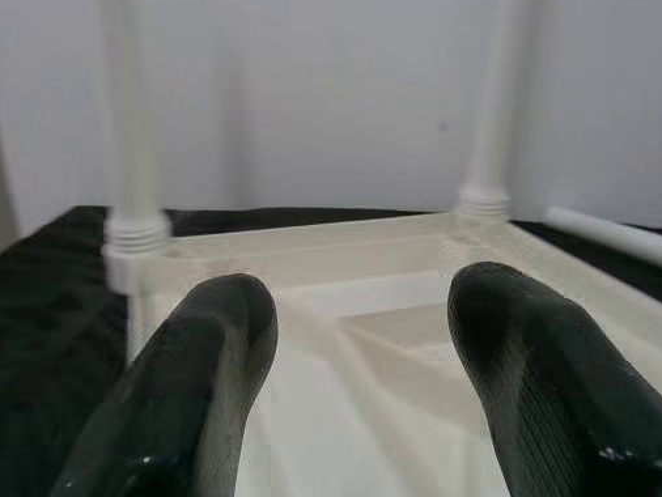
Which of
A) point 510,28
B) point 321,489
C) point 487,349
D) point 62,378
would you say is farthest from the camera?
point 510,28

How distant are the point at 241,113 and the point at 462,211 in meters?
0.266

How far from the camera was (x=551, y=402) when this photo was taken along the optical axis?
6.6 centimetres

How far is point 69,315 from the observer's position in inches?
15.34

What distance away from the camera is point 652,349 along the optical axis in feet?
1.155

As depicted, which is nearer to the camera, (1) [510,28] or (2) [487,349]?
(2) [487,349]

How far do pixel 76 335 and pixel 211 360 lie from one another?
0.342 metres

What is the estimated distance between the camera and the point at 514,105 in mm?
521

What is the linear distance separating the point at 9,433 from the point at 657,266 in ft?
1.758

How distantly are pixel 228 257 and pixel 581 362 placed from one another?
39.5cm

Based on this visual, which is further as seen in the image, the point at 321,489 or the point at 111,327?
the point at 111,327

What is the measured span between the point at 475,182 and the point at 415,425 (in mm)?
318

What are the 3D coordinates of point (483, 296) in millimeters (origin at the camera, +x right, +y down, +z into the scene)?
(26, 8, 91)

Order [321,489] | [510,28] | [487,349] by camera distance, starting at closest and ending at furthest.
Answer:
[487,349] → [321,489] → [510,28]

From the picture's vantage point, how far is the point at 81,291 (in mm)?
425

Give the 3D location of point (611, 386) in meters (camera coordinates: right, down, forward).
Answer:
(0.033, 0.016, 0.063)

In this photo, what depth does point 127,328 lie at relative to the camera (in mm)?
369

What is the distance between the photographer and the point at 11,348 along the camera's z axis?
349mm

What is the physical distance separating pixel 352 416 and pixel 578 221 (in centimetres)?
40.4

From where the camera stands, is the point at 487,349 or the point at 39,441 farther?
the point at 39,441

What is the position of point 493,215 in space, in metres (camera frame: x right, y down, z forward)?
(0.161, -0.033, 0.531)

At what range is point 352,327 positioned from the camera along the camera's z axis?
0.358 m

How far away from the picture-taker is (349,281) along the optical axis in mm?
460
